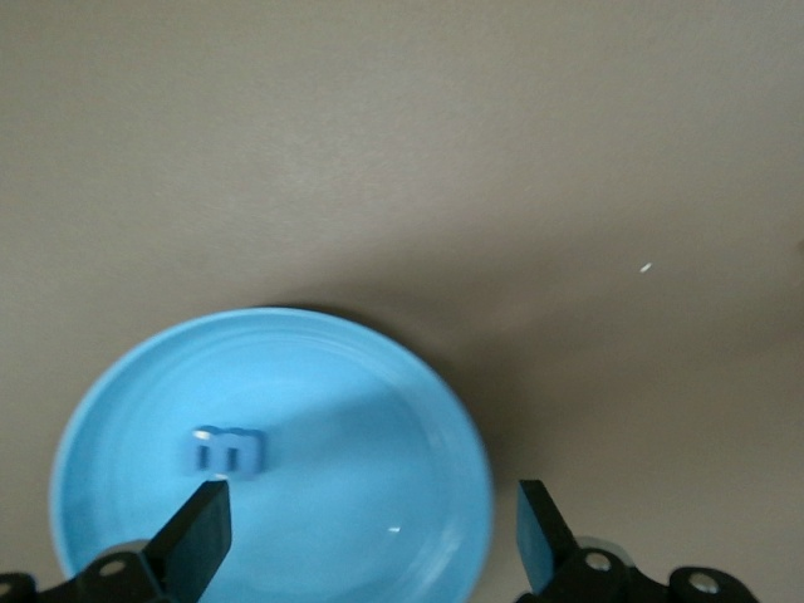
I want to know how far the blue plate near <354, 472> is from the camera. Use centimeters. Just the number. 23.9
